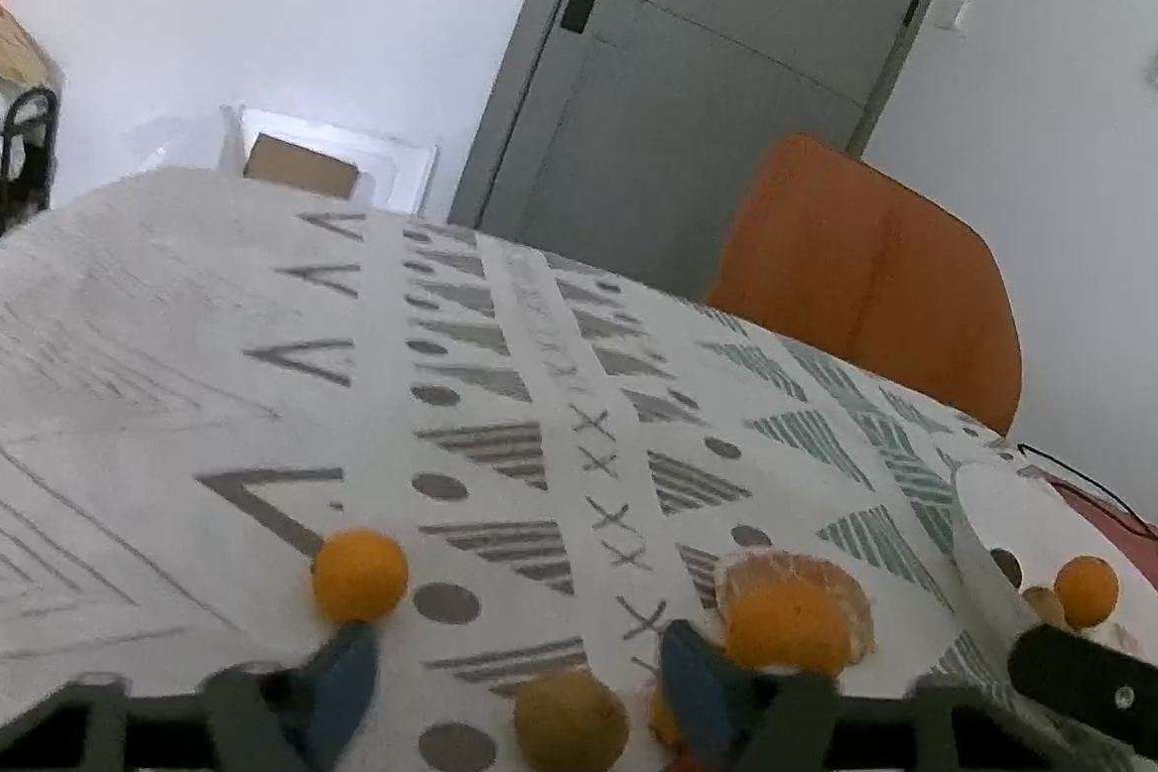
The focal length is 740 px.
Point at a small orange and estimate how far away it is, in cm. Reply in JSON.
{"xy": [359, 575], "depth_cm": 17.7}
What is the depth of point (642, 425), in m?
0.308
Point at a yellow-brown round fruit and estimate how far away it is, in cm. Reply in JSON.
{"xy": [571, 726], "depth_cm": 16.0}
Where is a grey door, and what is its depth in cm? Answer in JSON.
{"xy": [729, 27], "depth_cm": 141.9}
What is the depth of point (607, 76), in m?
1.478
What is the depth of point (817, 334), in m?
0.775
